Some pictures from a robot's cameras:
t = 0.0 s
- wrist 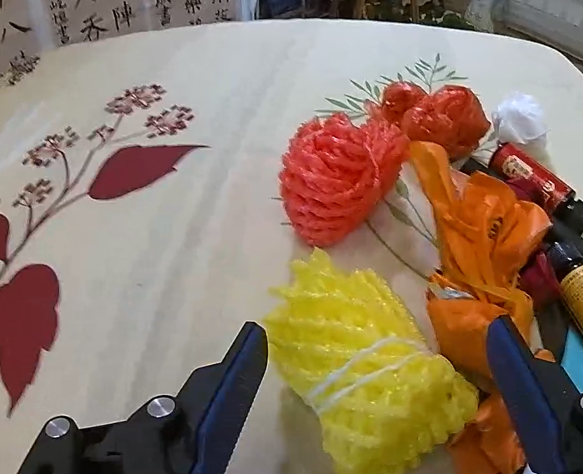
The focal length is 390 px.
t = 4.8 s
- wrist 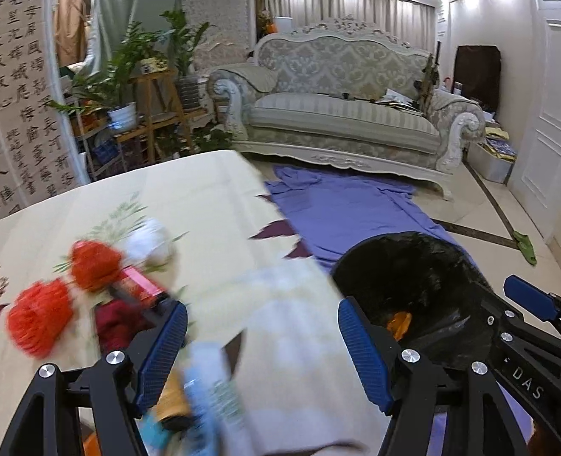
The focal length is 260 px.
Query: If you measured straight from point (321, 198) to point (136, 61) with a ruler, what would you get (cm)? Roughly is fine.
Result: I get 129 centimetres.
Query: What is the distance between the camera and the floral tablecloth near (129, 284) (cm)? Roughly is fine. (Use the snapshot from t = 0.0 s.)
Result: 18 centimetres or so.
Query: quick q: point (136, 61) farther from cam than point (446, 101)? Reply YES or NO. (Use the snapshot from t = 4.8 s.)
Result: NO
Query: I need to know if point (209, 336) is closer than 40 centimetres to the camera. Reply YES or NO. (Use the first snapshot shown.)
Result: YES
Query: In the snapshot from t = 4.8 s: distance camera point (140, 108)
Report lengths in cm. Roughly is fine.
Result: The camera is 118 centimetres from point (140, 108).
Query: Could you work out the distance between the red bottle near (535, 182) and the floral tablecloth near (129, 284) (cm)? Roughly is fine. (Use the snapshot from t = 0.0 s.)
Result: approx 22 centimetres
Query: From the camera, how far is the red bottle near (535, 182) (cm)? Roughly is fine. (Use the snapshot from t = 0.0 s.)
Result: Its depth is about 18 centimetres.
